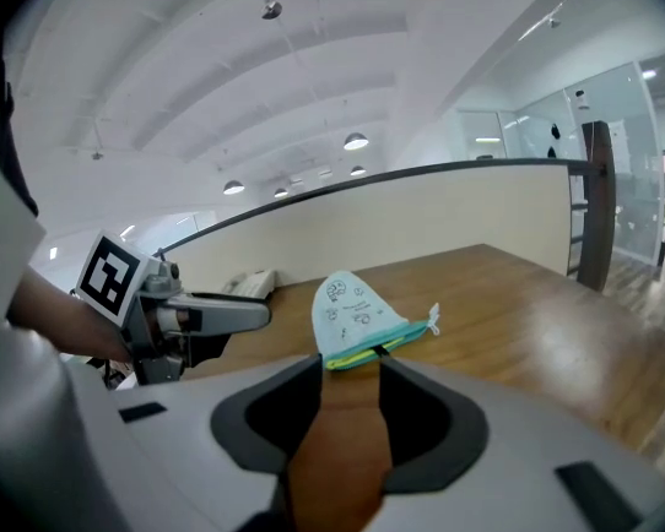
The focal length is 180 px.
Tell me the depth offset from point 438,354 to the pouch at 357,321. A rough figure will do. 6 cm
Point 423,271 is how far from the camera? A rough figure will do. 44 cm
Give me the depth of point 470,319. A rough figure will do. 23 cm
Camera-to-point 367,109 range? A rough figure will do. 336 cm
Say the depth of point 369,223. A rough figure will do. 54 cm
